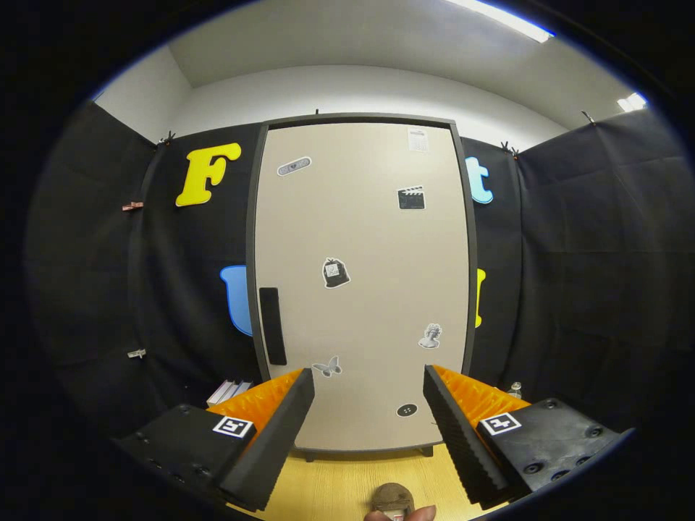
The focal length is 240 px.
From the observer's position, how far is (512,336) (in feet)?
2.84

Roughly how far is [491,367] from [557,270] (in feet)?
1.97

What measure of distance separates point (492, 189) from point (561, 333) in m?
0.78

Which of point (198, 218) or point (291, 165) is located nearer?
point (291, 165)

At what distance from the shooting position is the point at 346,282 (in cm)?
37.3

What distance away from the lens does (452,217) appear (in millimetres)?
373

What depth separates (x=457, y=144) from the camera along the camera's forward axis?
0.38 meters

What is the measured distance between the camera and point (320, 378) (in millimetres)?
370

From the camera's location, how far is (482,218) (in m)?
0.86

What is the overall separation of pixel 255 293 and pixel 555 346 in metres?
1.10

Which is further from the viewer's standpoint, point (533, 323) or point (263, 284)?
point (533, 323)

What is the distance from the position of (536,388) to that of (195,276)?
1.56 m

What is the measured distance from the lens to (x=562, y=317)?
63.2cm

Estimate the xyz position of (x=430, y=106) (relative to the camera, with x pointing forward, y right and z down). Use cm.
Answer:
(100.3, 43.1, -100.3)

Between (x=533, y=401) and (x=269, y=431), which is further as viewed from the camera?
(x=533, y=401)

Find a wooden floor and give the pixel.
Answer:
(335,485)

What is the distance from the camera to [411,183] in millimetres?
377

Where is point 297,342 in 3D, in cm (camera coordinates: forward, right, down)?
(37.0, -8.7, 15.6)
